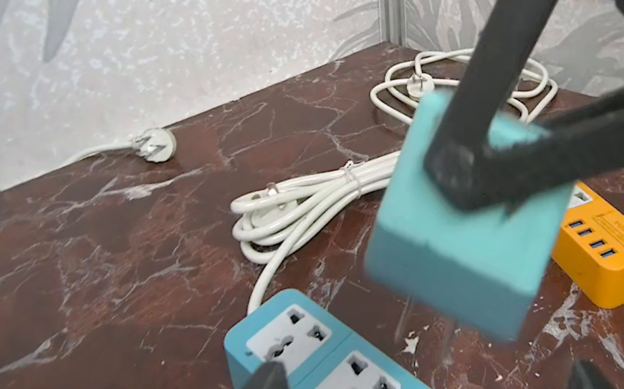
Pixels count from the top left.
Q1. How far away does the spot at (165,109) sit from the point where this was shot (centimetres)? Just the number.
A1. 63.2

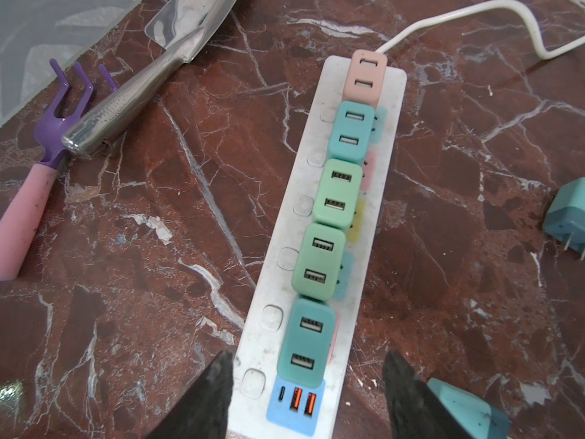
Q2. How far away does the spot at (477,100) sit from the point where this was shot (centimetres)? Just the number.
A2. 24.4

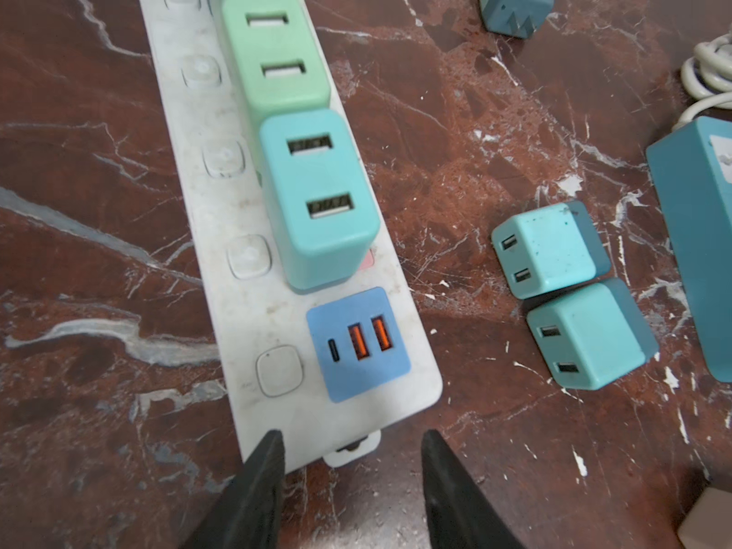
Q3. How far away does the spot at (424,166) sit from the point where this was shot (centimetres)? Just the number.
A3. 18.8

